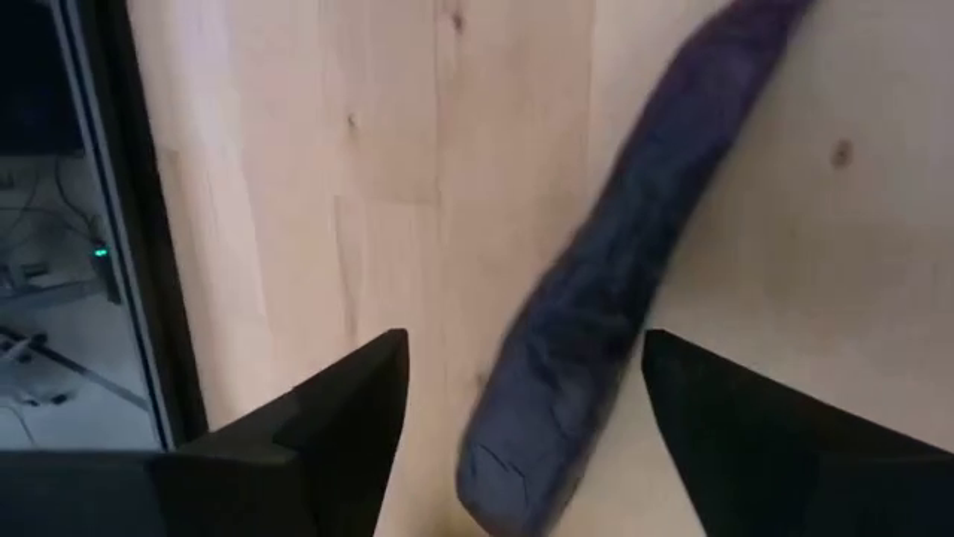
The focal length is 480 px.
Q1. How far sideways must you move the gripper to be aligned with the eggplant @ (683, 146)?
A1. 0.032 m to the right

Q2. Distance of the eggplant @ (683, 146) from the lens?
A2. roughly 0.100 m

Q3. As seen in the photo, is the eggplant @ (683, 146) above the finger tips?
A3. yes

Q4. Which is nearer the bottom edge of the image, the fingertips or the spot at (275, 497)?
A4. the spot at (275, 497)

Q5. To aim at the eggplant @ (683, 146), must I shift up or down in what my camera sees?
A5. up

